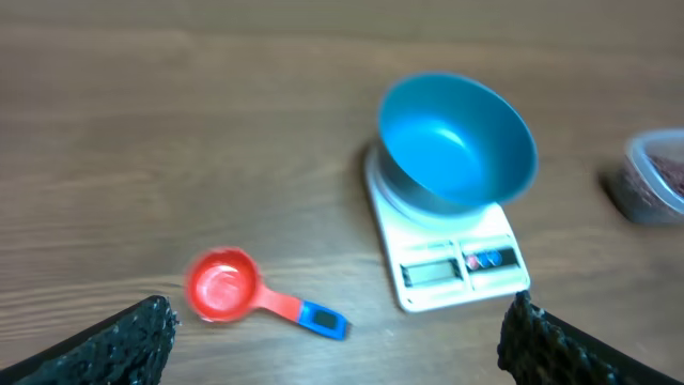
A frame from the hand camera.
Operator: If the scoop seen at (227, 290) were slid sideways to the nearer side edge of the photo, which edge would it reach, right or left?
Robot: left
Operator: Would a leftward sideways sweep of the gripper, in the camera's view, be the direction that could clip the scoop seen at (227, 290)?
Robot: yes
